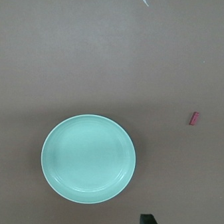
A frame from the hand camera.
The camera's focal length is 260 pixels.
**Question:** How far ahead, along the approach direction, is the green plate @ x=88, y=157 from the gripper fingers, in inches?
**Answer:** 15.4in

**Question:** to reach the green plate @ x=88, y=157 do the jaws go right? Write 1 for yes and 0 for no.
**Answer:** 1

